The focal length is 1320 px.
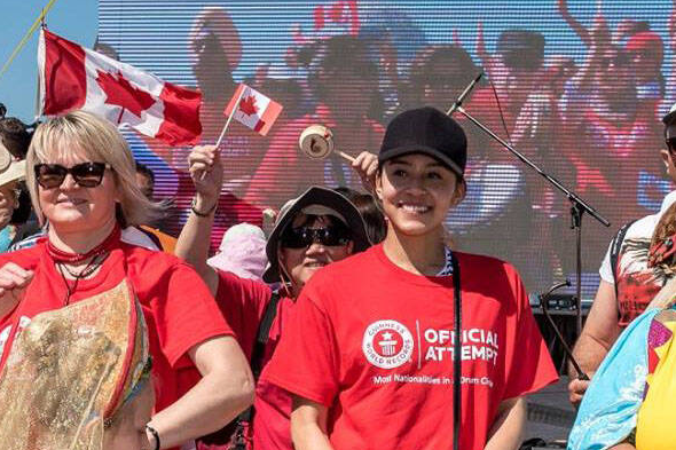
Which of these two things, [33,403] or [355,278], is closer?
[33,403]

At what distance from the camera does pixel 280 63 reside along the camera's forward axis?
40.4 ft

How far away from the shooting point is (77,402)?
2.40 meters

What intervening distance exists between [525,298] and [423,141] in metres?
0.51

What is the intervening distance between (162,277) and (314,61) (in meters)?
9.28

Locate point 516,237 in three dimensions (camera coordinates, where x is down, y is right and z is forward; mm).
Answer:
(111, 1572, 11583)

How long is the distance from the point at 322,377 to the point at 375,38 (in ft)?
30.5

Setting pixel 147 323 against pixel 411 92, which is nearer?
pixel 147 323

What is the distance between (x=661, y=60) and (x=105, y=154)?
29.7ft

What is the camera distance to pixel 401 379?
10.2ft

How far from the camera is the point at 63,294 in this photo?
3070 mm

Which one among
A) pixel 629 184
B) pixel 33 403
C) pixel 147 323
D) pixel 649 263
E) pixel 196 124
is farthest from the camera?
pixel 629 184

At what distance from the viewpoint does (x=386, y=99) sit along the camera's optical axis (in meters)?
12.1

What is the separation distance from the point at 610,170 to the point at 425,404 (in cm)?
865

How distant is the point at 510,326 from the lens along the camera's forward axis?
3.21 m

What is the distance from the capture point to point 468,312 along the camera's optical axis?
317 centimetres

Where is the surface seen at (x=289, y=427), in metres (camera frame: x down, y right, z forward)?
(0.60, -0.14, 3.85)

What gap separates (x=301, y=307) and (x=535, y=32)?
8993 millimetres

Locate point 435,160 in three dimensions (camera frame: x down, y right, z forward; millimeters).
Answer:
(-155, 237, 3188)

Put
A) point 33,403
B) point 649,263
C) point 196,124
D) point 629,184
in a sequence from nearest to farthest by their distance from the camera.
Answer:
point 33,403 → point 649,263 → point 196,124 → point 629,184

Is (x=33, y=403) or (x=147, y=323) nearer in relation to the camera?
(x=33, y=403)

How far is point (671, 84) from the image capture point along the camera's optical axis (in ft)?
37.3

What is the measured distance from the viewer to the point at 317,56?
12.2 metres
